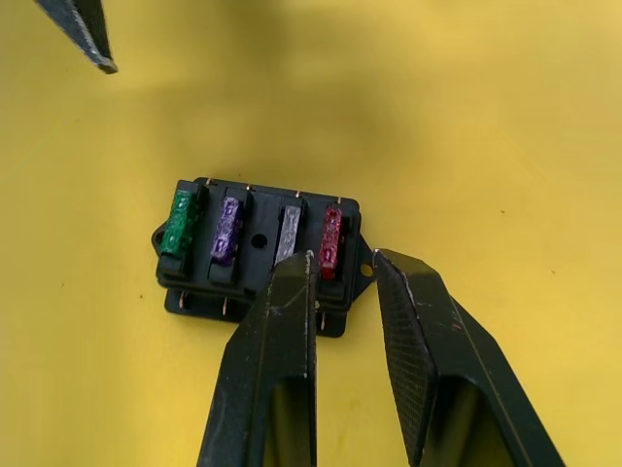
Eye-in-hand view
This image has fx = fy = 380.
Please tell me the depth of the red fuse at x=328, y=247 as seen from the camera. Measure in inches.
4.8 inches
How long is the green fuse at x=178, y=233 please in inches?
0.8 inches
what is distance of the purple fuse at x=229, y=223 to the camera
Measure in inches.
4.9 inches
How far from the camera would you say the green fuse at x=178, y=233 is in inches?
4.8 inches
